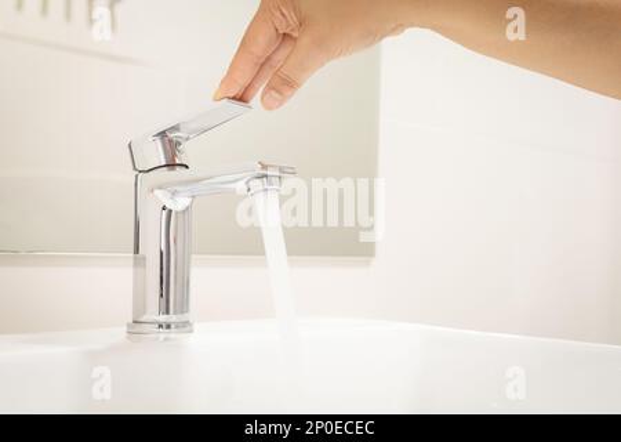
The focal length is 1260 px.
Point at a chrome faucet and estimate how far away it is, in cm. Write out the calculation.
Location: (174, 214)
Opposite edges: (141, 333), (218, 104)
Apparent size = √((218 - 141)² + (333 - 104)²) = 242 px
Actual size ≈ 17.7 cm
Depth = focal length × actual size / apparent size = 1260 × 17.7 / 242 = 92.2 cm
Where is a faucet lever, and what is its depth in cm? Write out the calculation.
Location: (180, 136)
Opposite edges: (131, 162), (243, 102)
Apparent size = √((243 - 131)² + (162 - 102)²) = 127 px
Actual size ≈ 9.2 cm
Depth = focal length × actual size / apparent size = 1260 × 9.2 / 127 = 91.3 cm
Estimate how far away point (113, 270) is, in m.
1.004
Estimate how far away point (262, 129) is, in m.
1.113
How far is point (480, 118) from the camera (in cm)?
130.5
